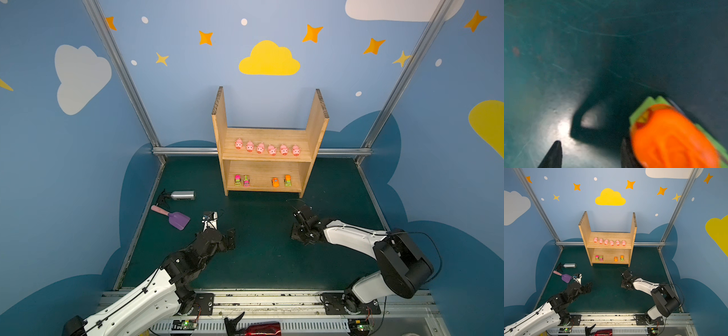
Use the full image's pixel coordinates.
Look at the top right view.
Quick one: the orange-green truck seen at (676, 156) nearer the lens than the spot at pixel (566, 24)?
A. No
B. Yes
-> B.
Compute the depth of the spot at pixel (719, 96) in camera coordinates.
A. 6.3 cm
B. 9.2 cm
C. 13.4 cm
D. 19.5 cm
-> B.
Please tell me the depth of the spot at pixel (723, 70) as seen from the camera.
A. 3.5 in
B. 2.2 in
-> A.
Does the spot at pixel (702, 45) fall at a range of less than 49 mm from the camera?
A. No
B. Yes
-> A.
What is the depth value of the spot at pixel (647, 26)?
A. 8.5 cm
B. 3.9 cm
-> A.
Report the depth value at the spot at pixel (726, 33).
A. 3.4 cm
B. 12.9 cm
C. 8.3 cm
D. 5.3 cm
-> C.
